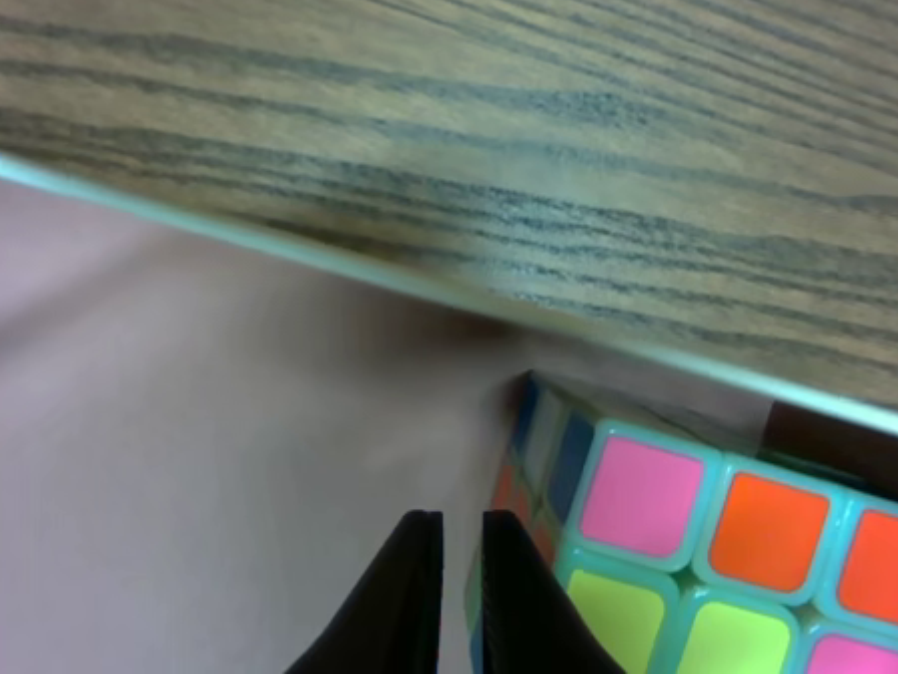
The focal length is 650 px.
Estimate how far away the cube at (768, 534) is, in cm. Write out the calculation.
Real span ≈ 1.8 cm
Edges: (750, 593), (789, 470)
Apparent span = √((789 - 750)² + (593 - 470)²) = 129 px
Distance = focal length · real span / apparent span = 650 · 1.8 / 129 = 9.1 cm
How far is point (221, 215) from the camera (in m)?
0.142
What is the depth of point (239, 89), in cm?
14.2
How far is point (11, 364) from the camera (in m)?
0.140
